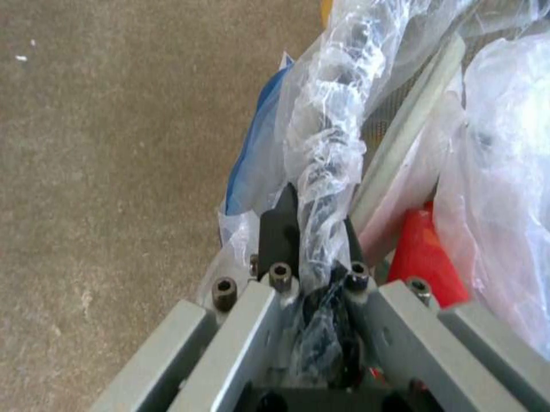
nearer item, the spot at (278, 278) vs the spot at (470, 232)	The spot at (278, 278)
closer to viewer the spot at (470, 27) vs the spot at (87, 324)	The spot at (470, 27)
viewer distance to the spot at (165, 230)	0.391 m
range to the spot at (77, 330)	0.336 m
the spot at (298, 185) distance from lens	0.108 m
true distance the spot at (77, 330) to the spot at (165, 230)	0.136 m
